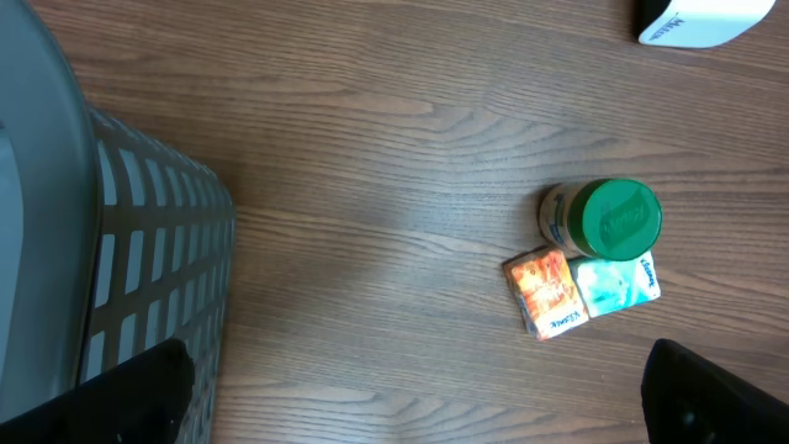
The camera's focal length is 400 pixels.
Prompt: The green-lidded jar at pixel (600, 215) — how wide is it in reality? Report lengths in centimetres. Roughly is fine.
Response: Around 6 cm.

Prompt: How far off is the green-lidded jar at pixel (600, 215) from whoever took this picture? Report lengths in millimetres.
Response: Around 308 mm.

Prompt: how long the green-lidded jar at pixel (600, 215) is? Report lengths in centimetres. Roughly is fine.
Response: Around 10 cm.

